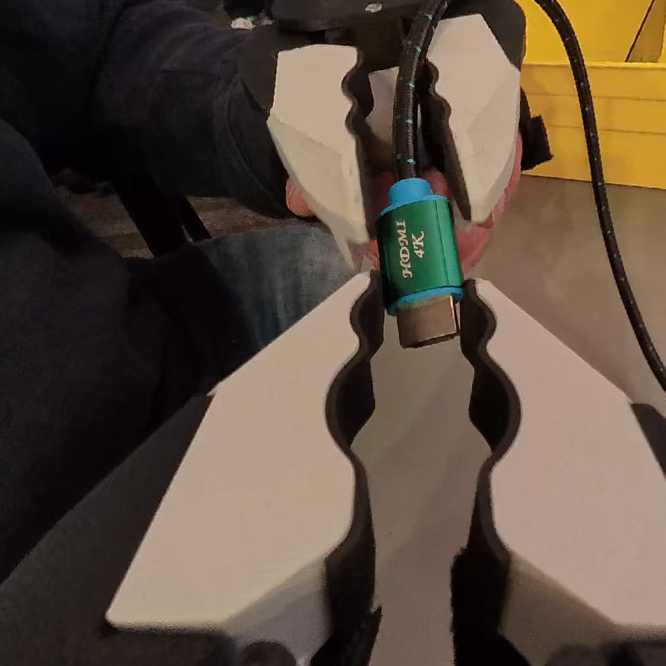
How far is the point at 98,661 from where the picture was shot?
0.063 meters

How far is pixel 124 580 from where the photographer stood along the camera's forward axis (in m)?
0.071

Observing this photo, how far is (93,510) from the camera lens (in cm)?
8.0

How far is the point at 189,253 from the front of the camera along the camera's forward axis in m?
0.513

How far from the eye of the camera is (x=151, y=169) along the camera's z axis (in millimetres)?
437

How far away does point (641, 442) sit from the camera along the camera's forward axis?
0.081 meters

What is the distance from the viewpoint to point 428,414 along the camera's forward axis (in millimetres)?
358

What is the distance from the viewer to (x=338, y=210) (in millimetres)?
148

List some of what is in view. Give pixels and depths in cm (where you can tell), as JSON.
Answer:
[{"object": "braided cable", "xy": [587, 121]}, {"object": "green metal plug", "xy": [416, 256], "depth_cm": 13.9}]
